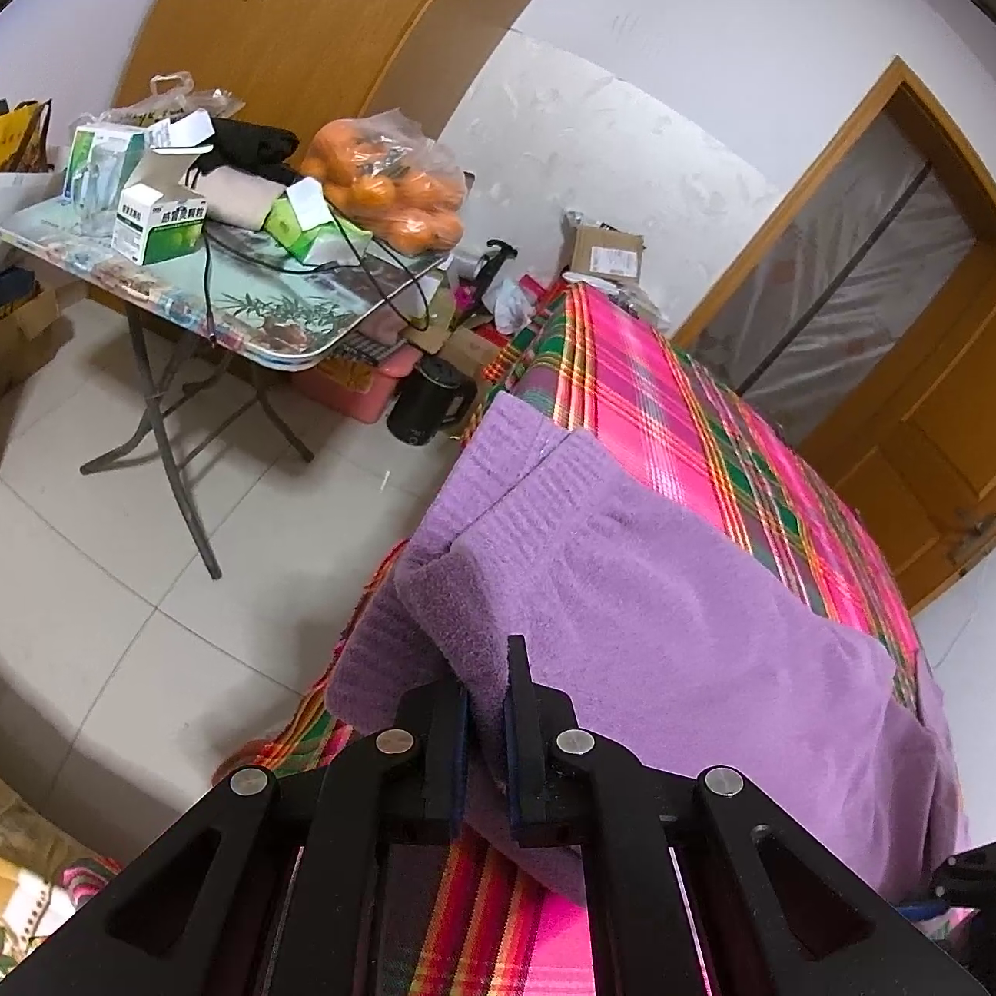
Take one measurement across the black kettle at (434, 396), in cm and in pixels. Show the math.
Real span: about 25.2 cm
Edges: (407, 444), (453, 364)
Span in the image = sqrt((453 - 407)^2 + (444 - 364)^2) = 92 px
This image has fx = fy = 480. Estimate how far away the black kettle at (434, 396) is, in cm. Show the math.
Distance = focal length * real span / span in the image = 480 * 25.2 / 92 = 131.5 cm
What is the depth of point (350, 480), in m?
1.108
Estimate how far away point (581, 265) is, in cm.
113.2
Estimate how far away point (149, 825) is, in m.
0.468
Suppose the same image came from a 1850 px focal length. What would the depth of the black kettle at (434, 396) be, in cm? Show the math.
Distance = focal length * real span / span in the image = 1850 * 25.2 / 92 = 506.7 cm
